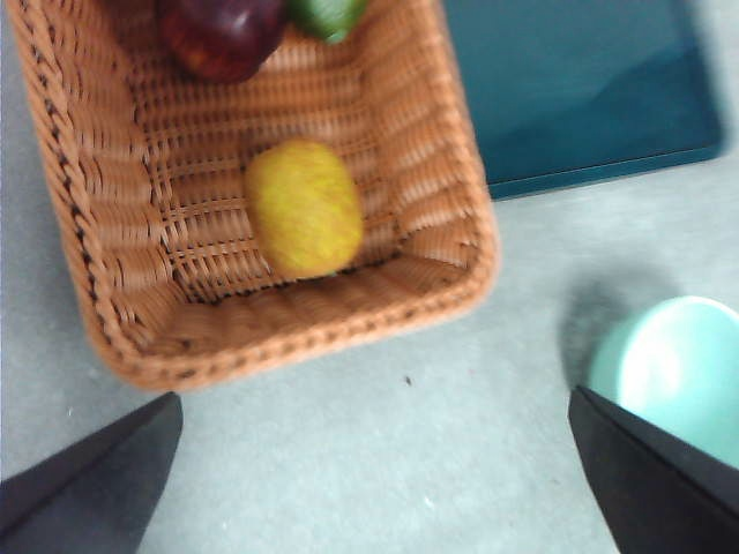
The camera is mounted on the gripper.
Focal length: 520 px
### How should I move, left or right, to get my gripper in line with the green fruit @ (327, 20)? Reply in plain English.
Left for the green fruit @ (327, 20).

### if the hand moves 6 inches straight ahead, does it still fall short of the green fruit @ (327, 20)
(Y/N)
Y

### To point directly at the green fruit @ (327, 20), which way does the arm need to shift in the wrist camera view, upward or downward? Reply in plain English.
Move up in the image.

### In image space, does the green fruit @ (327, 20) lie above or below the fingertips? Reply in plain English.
The green fruit @ (327, 20) appears above the fingertips in the image.

